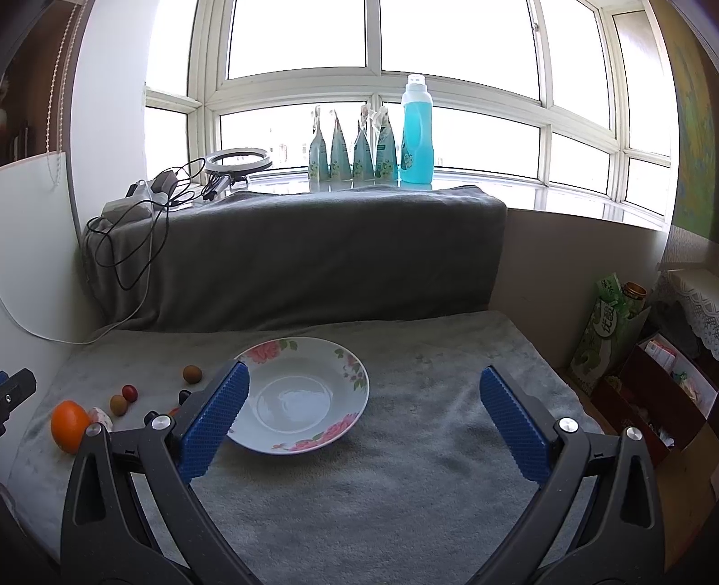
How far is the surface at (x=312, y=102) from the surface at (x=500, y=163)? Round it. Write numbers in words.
Ninety-one centimetres.
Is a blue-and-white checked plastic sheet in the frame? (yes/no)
No.
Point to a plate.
(x=347, y=361)
